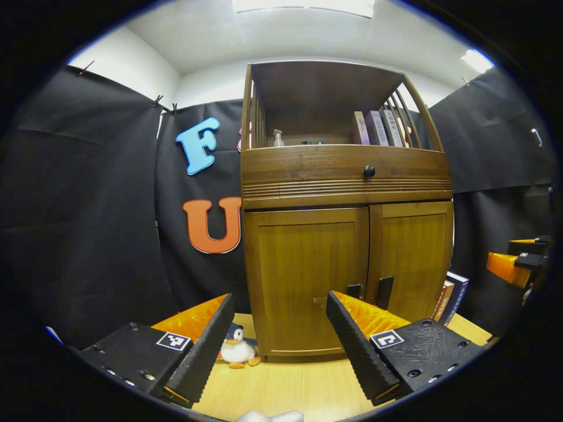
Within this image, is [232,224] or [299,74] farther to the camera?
[232,224]

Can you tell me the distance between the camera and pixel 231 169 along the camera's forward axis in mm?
842

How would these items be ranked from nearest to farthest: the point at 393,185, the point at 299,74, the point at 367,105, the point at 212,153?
the point at 393,185, the point at 299,74, the point at 367,105, the point at 212,153

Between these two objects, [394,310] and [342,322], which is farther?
[394,310]

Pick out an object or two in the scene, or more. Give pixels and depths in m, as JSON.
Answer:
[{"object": "round knob", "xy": [369, 172], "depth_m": 0.348}, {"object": "small penguin toy", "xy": [237, 349], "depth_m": 0.392}, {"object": "wooden shoe cabinet", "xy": [347, 176], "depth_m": 0.362}]

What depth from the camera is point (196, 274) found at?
2.678ft

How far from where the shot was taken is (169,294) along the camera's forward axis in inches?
28.77

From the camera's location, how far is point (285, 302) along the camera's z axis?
1.225 feet

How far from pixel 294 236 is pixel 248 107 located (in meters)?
0.379

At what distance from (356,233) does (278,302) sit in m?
0.241

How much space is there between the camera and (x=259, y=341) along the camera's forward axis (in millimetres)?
387

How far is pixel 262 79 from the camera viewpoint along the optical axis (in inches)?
19.93

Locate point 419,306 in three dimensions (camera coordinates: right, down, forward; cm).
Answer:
(37.8, 29.7, 34.7)

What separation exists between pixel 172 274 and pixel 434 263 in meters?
1.090

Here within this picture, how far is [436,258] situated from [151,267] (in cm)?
106.4

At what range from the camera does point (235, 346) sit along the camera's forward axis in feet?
1.283

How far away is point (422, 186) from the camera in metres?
0.343

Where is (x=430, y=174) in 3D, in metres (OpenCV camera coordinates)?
(0.362, -0.101, 0.342)
